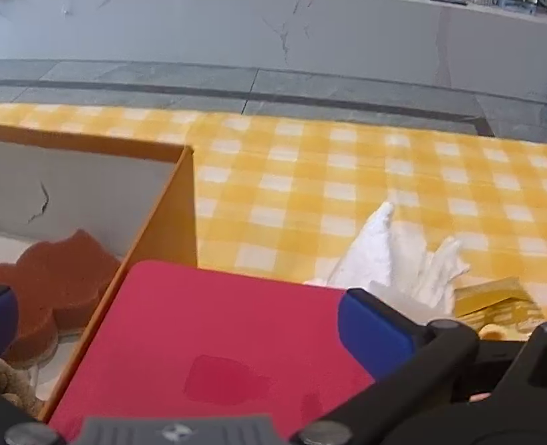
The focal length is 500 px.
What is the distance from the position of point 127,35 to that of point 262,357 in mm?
1742

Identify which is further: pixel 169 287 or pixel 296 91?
pixel 296 91

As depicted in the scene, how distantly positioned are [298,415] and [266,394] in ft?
0.05

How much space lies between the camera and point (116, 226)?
1.200 ft

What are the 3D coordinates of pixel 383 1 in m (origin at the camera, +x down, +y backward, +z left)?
(-0.711, -1.514, -0.388)

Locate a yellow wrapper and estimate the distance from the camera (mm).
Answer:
[495, 304], 322 mm

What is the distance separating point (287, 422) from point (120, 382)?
0.07 metres

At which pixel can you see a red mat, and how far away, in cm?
(208,351), 19.6 cm

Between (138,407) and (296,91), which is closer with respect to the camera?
(138,407)

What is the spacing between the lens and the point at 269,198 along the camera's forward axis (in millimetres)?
462

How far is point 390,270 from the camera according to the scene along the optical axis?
0.29m

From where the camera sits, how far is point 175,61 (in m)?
1.74

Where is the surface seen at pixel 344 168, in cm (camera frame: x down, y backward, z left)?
(-5.4, -50.8, -7.3)

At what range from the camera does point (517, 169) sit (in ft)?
1.71

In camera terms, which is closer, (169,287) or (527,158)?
(169,287)

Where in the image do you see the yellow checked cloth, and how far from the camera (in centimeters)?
[389,164], 51.8 centimeters

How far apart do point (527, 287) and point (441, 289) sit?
0.12m

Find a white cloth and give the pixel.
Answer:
[402,257]

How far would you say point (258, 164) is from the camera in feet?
1.67

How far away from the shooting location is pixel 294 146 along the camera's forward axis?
0.54 meters

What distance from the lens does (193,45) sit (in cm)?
168.8
